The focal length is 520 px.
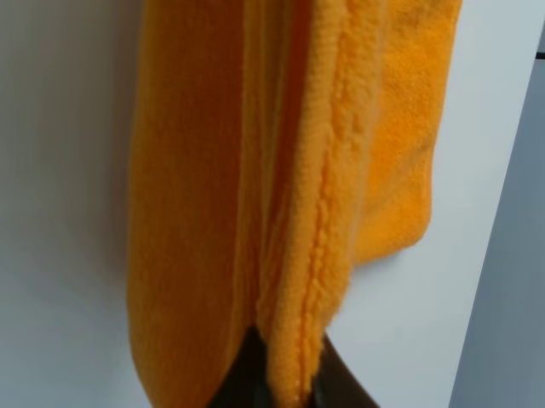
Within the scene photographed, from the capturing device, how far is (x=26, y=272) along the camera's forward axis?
0.695 feet

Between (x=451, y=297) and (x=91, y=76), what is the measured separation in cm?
29.0

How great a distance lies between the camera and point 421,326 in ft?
1.217

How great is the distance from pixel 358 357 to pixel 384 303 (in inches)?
1.65

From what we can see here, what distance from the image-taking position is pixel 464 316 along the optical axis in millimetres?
394

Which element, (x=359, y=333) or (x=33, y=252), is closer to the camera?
(x=33, y=252)

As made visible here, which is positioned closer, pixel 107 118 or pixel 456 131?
pixel 107 118

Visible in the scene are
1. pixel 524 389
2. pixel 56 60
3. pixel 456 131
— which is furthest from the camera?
pixel 524 389

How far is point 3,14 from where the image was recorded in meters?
0.176

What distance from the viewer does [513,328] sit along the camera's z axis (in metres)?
0.467

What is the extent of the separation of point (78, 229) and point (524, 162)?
1.216 feet

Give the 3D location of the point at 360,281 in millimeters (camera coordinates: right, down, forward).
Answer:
(53, 47, 320)

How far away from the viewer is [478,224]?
1.179 ft

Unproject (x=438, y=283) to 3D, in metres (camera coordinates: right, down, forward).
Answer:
(0.114, 0.054, 0.362)

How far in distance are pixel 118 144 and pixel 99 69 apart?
30mm

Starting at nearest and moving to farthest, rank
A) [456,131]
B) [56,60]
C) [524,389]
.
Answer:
[56,60]
[456,131]
[524,389]

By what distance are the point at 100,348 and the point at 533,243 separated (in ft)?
1.195

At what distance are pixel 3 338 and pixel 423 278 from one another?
0.252m

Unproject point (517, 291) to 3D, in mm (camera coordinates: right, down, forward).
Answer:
(213, 76, 460)

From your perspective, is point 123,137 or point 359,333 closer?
point 123,137

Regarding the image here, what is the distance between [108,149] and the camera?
8.30 inches

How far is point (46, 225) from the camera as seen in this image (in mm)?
209

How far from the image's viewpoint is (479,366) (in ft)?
1.636
